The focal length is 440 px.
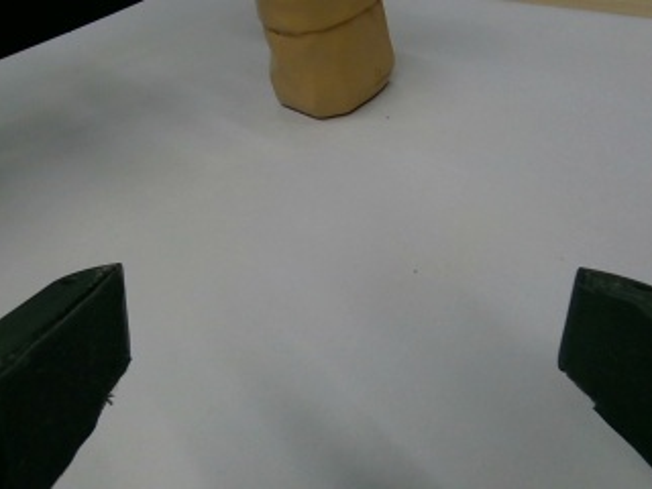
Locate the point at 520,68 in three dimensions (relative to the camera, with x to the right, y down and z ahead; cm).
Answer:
(13.0, -11.9, 30.5)

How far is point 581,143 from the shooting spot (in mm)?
243

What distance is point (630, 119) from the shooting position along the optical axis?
0.251 meters

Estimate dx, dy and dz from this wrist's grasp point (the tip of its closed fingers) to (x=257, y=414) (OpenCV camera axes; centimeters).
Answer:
(-2.7, 5.7, 5.0)

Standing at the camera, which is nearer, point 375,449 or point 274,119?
point 375,449

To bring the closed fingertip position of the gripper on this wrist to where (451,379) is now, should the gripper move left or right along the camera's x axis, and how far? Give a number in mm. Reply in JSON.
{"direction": "right", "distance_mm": 43}

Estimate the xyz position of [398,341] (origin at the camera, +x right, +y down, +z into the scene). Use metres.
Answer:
(0.028, 0.038, 0.177)

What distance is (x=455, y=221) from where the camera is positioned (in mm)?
216

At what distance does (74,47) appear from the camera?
0.473 meters

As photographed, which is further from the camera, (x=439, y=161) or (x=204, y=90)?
(x=204, y=90)

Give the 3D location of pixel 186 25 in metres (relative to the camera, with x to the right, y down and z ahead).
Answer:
(-0.150, -0.235, 0.465)

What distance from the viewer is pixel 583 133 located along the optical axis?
24.9 centimetres

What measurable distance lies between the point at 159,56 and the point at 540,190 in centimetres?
36.3

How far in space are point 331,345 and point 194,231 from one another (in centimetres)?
10.6

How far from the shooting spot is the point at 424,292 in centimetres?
19.1

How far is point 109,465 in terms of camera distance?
0.513 ft

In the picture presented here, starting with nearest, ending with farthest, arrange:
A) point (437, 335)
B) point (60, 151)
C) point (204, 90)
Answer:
point (437, 335) < point (60, 151) < point (204, 90)

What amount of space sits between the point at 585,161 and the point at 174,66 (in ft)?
1.111

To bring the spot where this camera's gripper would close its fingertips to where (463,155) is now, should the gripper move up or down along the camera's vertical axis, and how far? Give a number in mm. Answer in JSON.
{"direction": "up", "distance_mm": 56}

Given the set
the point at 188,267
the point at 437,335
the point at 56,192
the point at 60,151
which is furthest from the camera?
the point at 60,151

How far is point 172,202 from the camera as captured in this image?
25.7 cm

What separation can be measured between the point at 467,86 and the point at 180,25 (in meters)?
0.331

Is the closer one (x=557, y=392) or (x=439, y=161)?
(x=557, y=392)

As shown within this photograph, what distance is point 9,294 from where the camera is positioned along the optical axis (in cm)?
22.4

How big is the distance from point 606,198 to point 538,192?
0.093 ft

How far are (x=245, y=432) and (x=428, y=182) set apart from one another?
0.153 meters

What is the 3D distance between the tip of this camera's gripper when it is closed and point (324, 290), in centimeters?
8.7
